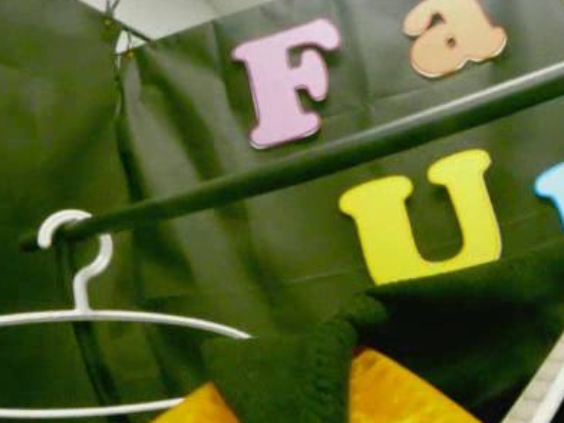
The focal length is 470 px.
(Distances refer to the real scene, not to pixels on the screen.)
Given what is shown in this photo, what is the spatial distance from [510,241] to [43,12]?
4.352ft

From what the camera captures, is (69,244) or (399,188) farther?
(399,188)

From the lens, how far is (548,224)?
86.8cm

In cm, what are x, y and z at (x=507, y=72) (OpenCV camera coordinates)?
(52.9, -34.6, 93.2)

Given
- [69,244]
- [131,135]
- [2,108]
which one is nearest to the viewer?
[69,244]

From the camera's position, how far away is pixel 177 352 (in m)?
1.034

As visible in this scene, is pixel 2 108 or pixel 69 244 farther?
pixel 2 108

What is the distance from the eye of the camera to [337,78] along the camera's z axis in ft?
3.559

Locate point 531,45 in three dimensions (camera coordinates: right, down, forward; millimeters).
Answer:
(597, -418, 904)

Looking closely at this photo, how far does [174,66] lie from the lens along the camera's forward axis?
122.6cm

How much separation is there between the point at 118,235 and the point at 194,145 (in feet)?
1.084

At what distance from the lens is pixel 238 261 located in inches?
41.38

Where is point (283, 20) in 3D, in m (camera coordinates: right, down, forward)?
(0.000, -0.589, 1.156)

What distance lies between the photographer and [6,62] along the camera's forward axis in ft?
2.885

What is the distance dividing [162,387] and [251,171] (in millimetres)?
936

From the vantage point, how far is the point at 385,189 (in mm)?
965

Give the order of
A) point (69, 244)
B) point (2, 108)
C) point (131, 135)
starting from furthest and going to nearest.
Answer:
point (131, 135) → point (2, 108) → point (69, 244)

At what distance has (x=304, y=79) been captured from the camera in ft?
3.613

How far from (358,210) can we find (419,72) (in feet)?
1.338

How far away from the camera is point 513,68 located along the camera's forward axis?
925 mm

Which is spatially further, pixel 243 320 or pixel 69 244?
pixel 243 320

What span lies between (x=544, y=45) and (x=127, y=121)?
1119 millimetres

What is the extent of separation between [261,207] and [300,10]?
2.055ft
